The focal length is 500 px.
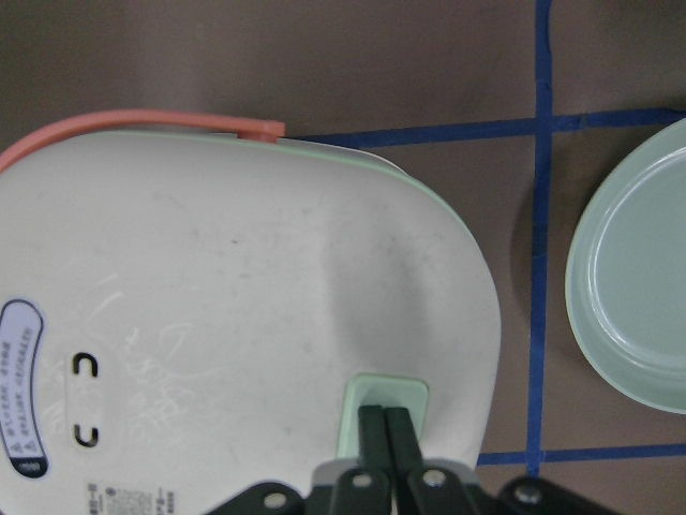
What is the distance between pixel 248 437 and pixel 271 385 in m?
0.020

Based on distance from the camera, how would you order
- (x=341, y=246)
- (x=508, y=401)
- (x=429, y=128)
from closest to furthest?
(x=341, y=246) < (x=429, y=128) < (x=508, y=401)

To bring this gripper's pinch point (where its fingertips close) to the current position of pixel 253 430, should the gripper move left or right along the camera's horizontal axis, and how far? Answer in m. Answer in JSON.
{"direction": "left", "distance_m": 0.041}

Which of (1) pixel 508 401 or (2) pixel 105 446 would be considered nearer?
(2) pixel 105 446

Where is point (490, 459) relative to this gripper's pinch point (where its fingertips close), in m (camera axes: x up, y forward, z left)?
(-0.093, 0.208, -0.094)

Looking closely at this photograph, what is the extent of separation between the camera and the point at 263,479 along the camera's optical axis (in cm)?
16.0

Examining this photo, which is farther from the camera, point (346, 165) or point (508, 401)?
point (508, 401)

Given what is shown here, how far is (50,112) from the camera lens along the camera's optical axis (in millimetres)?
314

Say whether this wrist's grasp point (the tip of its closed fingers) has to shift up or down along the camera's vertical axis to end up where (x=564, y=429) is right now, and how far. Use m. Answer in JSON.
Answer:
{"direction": "down", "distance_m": 0.067}

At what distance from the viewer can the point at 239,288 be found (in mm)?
146

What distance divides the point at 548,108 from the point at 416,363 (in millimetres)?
219

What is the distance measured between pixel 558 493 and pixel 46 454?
0.155 m

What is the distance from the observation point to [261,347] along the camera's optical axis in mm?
150

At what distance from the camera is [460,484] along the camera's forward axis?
114mm

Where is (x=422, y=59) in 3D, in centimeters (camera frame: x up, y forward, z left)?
(11.7, 29.8, -4.4)

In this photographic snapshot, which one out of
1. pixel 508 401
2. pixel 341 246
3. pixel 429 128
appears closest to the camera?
pixel 341 246

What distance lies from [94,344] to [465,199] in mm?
235

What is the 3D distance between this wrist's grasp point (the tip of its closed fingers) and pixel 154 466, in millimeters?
74

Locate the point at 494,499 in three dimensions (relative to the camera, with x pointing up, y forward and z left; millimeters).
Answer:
(-54, 109, -32)

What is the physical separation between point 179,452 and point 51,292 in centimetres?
6.4

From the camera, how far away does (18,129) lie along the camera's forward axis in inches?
12.48

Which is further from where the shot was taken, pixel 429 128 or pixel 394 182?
pixel 429 128

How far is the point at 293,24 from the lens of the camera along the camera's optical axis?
296mm

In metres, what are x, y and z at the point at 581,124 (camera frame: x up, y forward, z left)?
(0.080, 0.305, -0.143)

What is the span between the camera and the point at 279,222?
14.4cm

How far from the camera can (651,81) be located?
0.973ft

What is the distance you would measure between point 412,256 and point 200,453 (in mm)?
92
